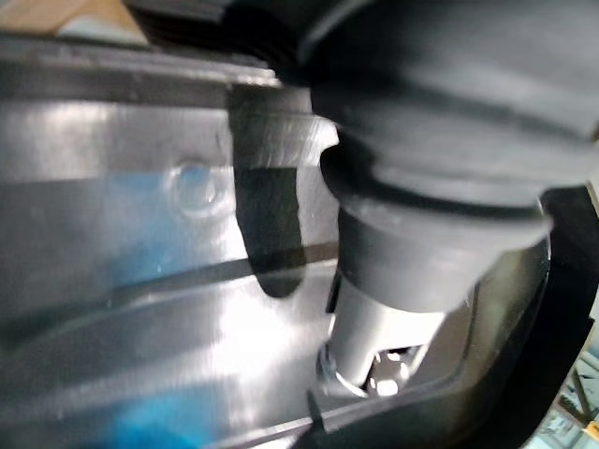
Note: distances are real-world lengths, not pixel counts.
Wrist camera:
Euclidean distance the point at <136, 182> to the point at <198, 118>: 1 inch
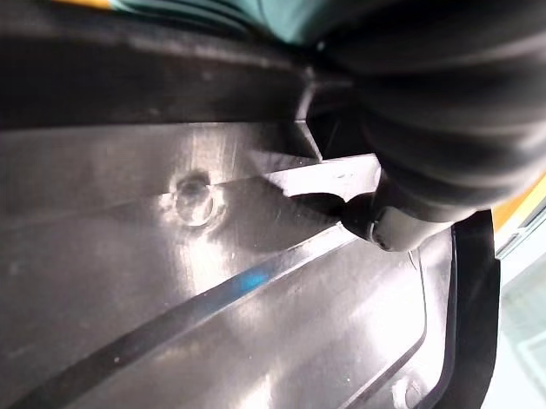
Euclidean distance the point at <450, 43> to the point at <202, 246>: 3 inches
